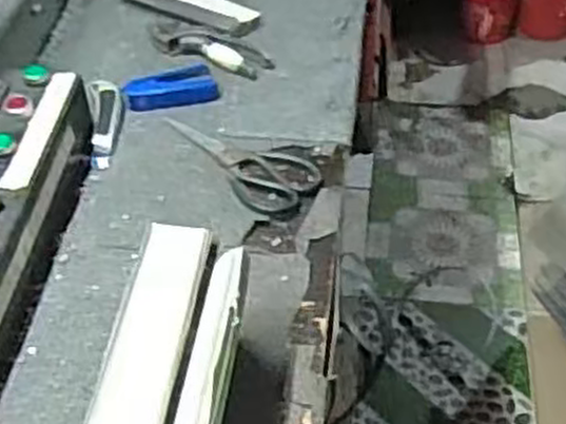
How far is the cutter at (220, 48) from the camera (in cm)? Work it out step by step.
Edges: (151, 30), (274, 68)
Actual size parallel to the image plane ≈ 17.0 cm
Size in pixels = √((274 - 151)² + (68 - 30)²) = 129 px
Focal length ≈ 830 px
Depth = focal length · actual size / size in pixels = 830 · 17.0 / 129 = 109.4 cm
